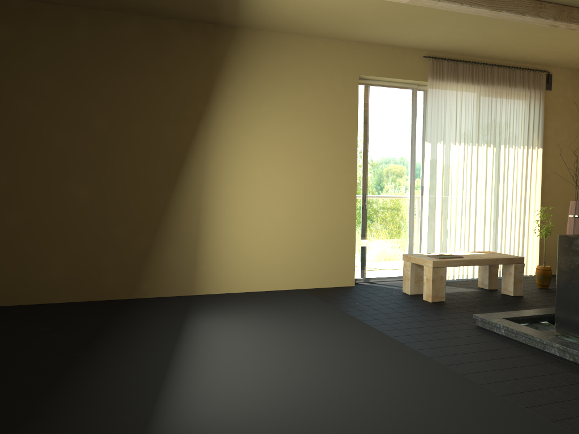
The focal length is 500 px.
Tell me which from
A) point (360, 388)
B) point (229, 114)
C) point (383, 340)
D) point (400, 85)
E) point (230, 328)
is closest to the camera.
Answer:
point (360, 388)

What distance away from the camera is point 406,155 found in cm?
590

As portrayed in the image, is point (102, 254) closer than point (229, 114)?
Yes

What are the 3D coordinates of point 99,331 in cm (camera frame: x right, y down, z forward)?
(-138, 89, 365)

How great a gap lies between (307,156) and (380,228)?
1.28m

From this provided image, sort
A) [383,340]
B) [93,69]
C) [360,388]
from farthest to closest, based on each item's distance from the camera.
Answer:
[93,69]
[383,340]
[360,388]

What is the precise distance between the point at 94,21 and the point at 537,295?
507cm

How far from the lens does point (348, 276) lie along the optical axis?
217 inches

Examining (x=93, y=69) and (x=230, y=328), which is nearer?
(x=230, y=328)

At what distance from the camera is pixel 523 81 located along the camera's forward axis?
6.18 m

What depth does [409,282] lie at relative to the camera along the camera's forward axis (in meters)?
5.11

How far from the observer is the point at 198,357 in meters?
3.12

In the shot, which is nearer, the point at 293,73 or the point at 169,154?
the point at 169,154

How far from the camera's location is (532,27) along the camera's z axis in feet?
15.9

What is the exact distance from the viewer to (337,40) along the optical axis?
5.35 metres

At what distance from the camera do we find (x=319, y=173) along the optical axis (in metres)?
5.34

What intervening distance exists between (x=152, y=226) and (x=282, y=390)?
261cm

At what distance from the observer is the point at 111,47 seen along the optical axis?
4.59 metres

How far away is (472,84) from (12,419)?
5.57 meters

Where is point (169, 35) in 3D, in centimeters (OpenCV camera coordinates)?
(-114, -165, 476)

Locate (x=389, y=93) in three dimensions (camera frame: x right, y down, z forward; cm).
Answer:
(115, -134, 578)

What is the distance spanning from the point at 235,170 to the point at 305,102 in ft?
3.43

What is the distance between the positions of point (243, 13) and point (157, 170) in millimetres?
1667
